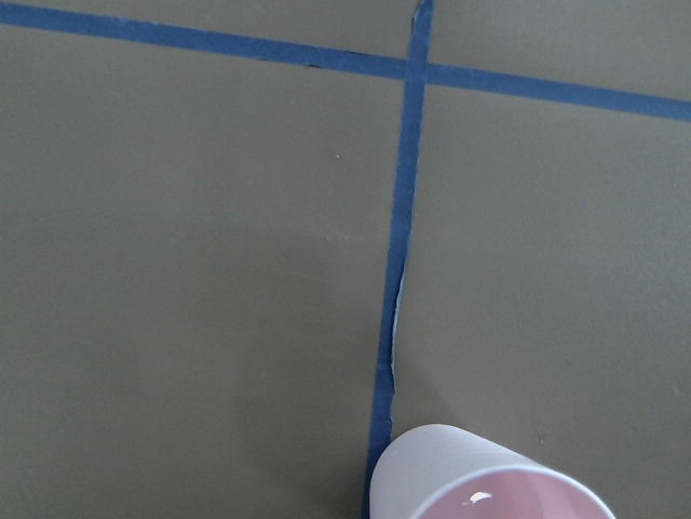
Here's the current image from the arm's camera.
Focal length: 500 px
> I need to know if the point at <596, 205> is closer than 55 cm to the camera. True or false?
true
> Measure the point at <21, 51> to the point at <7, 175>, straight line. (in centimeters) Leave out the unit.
5.5
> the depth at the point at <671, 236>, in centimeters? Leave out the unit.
24.2
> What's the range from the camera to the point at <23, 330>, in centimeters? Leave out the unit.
21.2
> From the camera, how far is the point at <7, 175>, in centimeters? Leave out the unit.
21.5
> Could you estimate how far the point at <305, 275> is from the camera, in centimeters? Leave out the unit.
22.5
